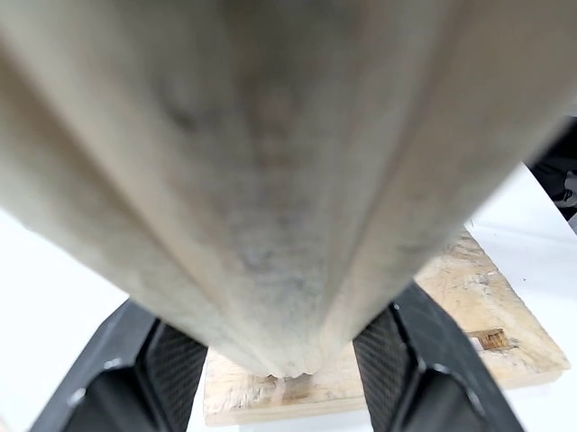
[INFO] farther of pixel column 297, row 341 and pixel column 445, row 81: pixel column 297, row 341
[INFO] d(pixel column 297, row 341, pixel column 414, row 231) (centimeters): 4
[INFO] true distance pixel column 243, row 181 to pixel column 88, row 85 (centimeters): 2
